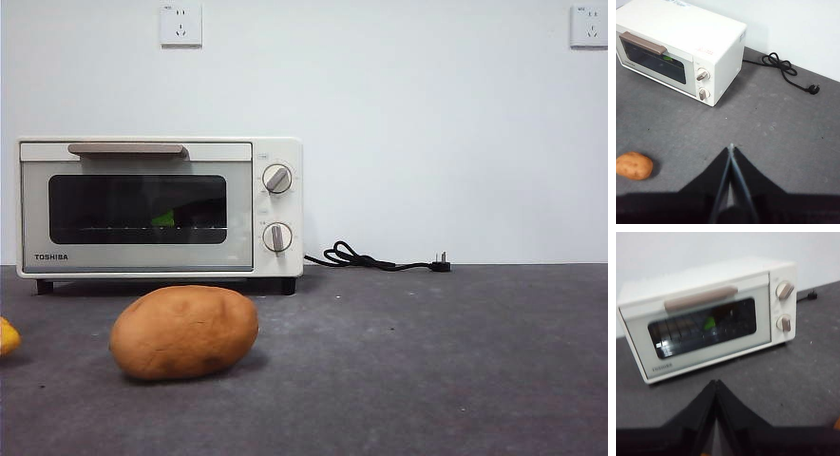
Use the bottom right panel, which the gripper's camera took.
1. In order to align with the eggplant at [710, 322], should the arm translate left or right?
Left.
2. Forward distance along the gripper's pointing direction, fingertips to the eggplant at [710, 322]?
33.9 cm.
